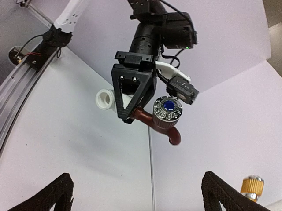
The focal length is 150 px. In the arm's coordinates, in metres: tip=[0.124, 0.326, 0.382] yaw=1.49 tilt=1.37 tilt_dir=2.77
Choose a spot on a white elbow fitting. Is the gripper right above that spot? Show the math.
White elbow fitting: at (106, 100)
Where the gripper would land: (15, 188)
Offset right in the picture: about 0.018 m
Offset up in the picture: about 0.139 m
Picture right, in the arm's axes = (cos(yaw), sin(yaw)) = (cos(1.49), sin(1.49)) = (0.081, 0.997)
Picture up, in the arm's axes = (-sin(yaw), cos(yaw)) = (-0.997, 0.081)
Move = offset right * picture right + offset up * picture up = 0.018 * (0.081, 0.997) + 0.139 * (-0.997, 0.081) = (-0.137, 0.029) m
Goal = tip + move = (0.124, 0.326) + (-0.137, 0.029) = (-0.013, 0.355) m
Length of the move = sqrt((-0.137)^2 + 0.029^2) = 0.140 m
Lined up (within 0.02 m)? 0.140 >= 0.02, so no
